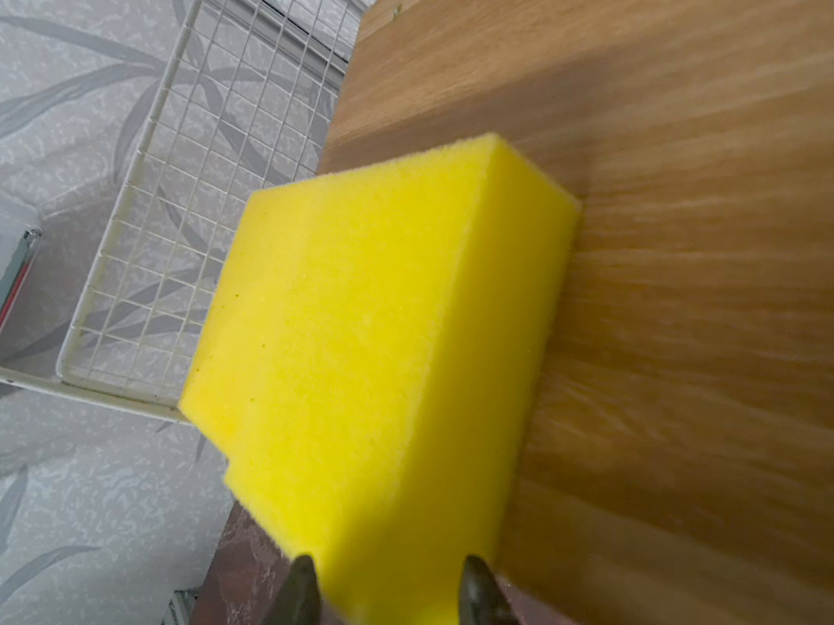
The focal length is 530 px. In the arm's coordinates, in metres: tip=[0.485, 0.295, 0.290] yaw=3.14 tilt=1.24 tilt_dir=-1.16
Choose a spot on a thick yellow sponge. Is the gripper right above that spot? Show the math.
Thick yellow sponge: at (360, 387)
Where the gripper would land: (373, 577)
Error right in the image: about 0.002 m
Error up in the image: about 0.031 m
Image right, in the arm's axes = (cos(yaw), sin(yaw)) = (cos(3.14), sin(3.14)) = (-1.000, 0.002)
Image up, in the arm's axes = (-sin(yaw), cos(yaw)) = (-0.002, -1.000)
Move = error right * image right + error up * image up = 0.002 * (-1.000, 0.002) + 0.031 * (-0.002, -1.000) = (-0.002, -0.031) m
New position = tip + move = (0.485, 0.295) + (-0.002, -0.031) = (0.483, 0.264) m
Distance to move = sqrt((-0.002)^2 + (-0.031)^2) = 0.031 m
Lined up (within 0.02 m)? 0.031 >= 0.02, so no
